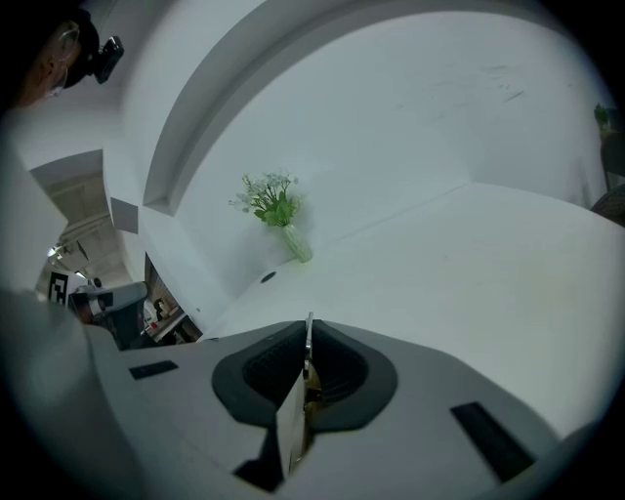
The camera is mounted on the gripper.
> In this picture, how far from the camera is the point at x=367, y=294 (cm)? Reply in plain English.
19.5 cm, roughly.
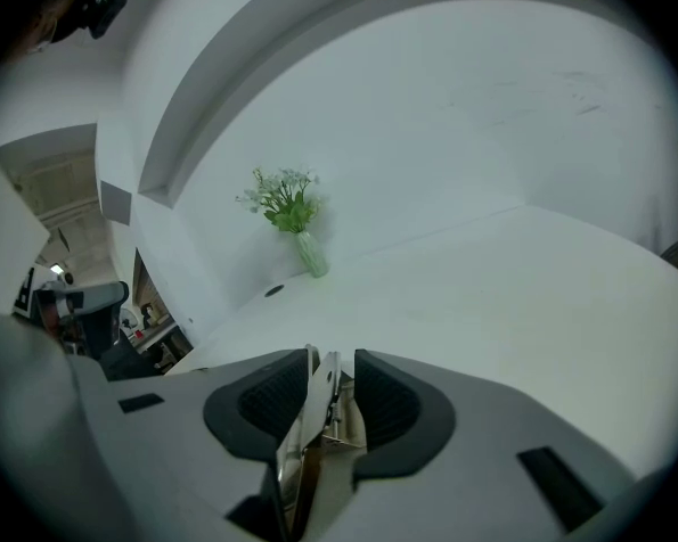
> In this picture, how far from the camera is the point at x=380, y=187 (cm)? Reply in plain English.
37.8 cm, roughly.
